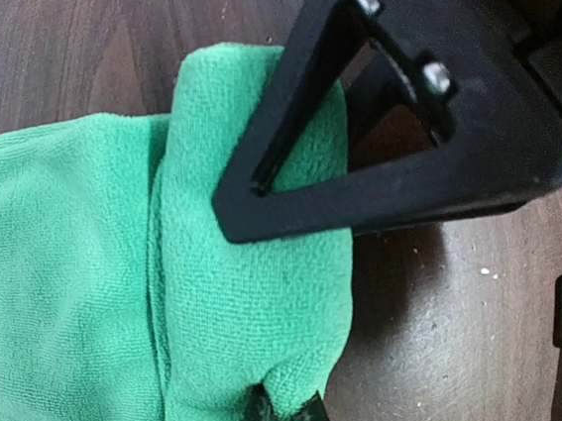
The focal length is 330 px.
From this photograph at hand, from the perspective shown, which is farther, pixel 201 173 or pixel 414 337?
pixel 414 337

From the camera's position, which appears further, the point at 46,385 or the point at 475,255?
the point at 475,255

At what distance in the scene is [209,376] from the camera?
8.4cm

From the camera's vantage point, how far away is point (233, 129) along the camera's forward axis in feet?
0.280

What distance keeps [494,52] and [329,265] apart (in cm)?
6.2

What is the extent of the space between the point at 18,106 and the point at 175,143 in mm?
104

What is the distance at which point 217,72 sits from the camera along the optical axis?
8.3 cm

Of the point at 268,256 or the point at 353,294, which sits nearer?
the point at 268,256

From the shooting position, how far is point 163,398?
101 millimetres

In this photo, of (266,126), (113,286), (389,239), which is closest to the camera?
(266,126)

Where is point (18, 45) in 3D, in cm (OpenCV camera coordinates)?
(-14.0, -9.0, 12.5)

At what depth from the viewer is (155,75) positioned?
0.421ft

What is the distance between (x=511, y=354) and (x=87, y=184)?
20.1 centimetres

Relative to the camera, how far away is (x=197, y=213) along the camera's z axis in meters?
0.090

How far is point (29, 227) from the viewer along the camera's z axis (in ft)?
0.351

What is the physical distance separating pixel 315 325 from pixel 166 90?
108 mm

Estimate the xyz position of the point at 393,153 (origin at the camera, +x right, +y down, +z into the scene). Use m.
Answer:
(0.047, -0.024, 0.133)

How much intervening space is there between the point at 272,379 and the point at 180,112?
0.078m

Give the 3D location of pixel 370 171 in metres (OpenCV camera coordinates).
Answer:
(0.016, -0.007, 0.058)

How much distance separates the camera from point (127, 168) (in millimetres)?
110

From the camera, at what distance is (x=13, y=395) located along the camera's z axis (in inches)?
3.45

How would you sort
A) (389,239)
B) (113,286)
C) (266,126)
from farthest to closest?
1. (389,239)
2. (113,286)
3. (266,126)

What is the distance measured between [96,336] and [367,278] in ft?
0.340
